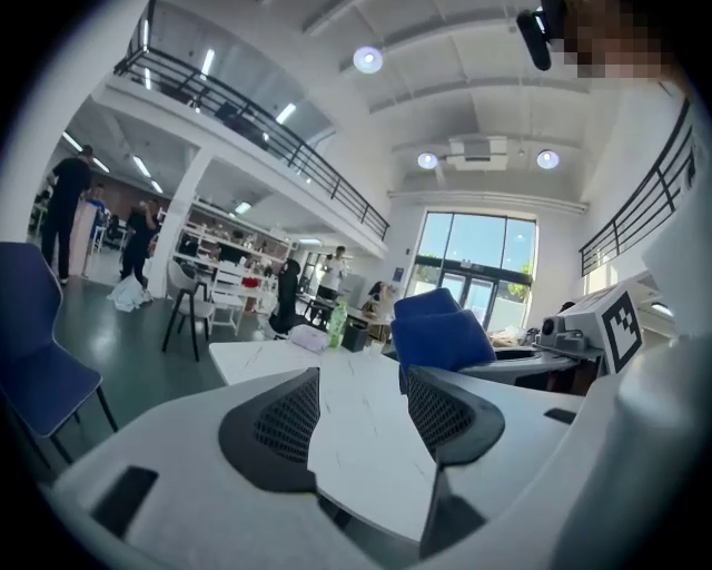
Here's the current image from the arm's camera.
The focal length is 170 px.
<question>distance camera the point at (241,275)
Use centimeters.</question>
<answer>The depth is 210.8 centimeters.</answer>
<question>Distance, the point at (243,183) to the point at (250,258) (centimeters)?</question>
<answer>Close to 172.1 centimeters.</answer>
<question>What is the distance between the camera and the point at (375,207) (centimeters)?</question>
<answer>Roughly 531.0 centimeters from the viewpoint.</answer>
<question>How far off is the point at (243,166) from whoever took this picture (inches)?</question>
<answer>I'd say 80.9 inches.</answer>
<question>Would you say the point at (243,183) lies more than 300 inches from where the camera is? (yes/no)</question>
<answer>No</answer>
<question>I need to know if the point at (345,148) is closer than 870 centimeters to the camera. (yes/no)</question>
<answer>Yes</answer>
